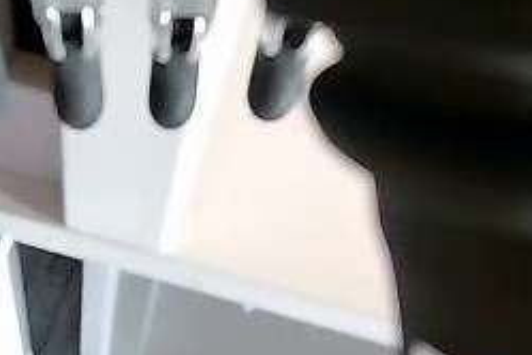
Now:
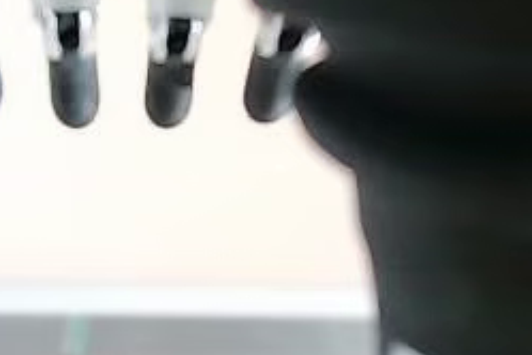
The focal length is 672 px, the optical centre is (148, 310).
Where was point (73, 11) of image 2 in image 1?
on the gripper
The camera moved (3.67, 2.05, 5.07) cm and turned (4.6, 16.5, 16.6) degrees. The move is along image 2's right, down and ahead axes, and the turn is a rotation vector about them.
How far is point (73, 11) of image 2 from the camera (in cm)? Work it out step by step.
In image 1: it moves with the camera, so can't triangulate
Estimated depth: about 13.5 cm
